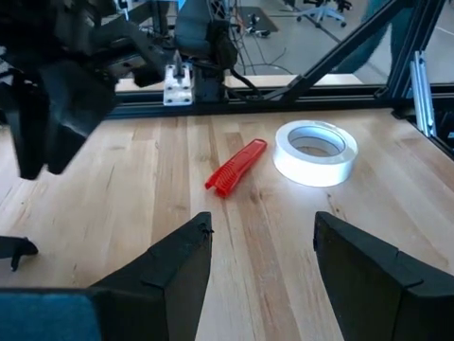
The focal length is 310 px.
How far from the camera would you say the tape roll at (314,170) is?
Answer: 399 millimeters
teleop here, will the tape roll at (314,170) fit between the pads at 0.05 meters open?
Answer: no
